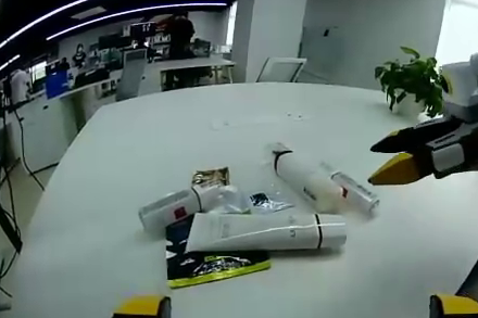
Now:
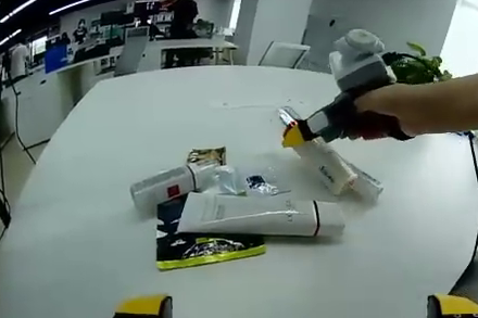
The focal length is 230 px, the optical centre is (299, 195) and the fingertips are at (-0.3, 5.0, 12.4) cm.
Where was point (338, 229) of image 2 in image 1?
[340, 241]
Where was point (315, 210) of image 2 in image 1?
[317, 223]
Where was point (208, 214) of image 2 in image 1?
[214, 233]
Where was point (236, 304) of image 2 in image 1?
[244, 317]
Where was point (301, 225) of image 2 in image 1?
[304, 239]
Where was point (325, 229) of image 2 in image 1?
[327, 241]
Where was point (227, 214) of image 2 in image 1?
[233, 232]
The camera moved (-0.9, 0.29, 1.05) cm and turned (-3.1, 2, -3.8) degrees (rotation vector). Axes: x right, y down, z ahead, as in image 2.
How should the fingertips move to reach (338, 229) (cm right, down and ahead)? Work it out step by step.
In image 1: (340, 241)
Lens distortion: small
With the camera's turn undone = (340, 241) rotated by (3.1, -2, 3.8) degrees = (329, 230)
Shift in x = 329 − 338 = -9 px, too small to triangulate
Depth ≈ 26.6 cm
Right of the camera = (x − centre x) × depth / focal length = (338 − 299) × 26.6 / 230 = 4.5 cm
Down from the camera = (y − centre y) × depth / focal length = (229 − 195) × 26.6 / 230 = 3.9 cm
From the fingertips = (right, down, depth) − fingertips = (4.5, 3.9, 26.6) − (-0.3, 5.0, 12.4) = (4.8, -1.1, 14.2) cm
Would the fingertips close on that exact spot? no
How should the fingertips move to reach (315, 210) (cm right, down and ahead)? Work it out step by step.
In image 1: (317, 223)
Lens distortion: small
With the camera's turn undone = (317, 223) rotated by (3.1, -2, 3.8) degrees = (307, 211)
Shift in x = 307 − 315 = -8 px, too small to triangulate
Depth ≈ 26.7 cm
Right of the camera = (x − centre x) × depth / focal length = (315 − 299) × 26.7 / 230 = 1.9 cm
Down from the camera = (y − centre y) × depth / focal length = (210 − 195) × 26.7 / 230 = 1.7 cm
From the fingertips = (right, down, depth) − fingertips = (1.9, 1.7, 26.7) − (-0.3, 5.0, 12.4) = (2.2, -3.3, 14.3) cm
Would the fingertips close on that exact spot? no
